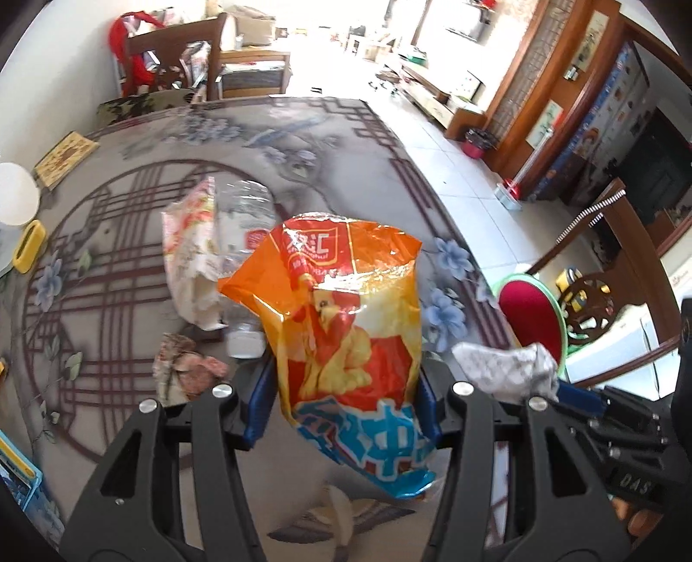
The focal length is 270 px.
1. Determine whether pixel (x=452, y=116) or pixel (x=373, y=349) is closer to the camera.
pixel (x=373, y=349)
2. nearer the camera? pixel (x=308, y=50) or pixel (x=386, y=230)
pixel (x=386, y=230)
3. Pixel (x=517, y=98) farther than pixel (x=370, y=406) by? In centimeters, please. No need to be exact. Just the number.
152
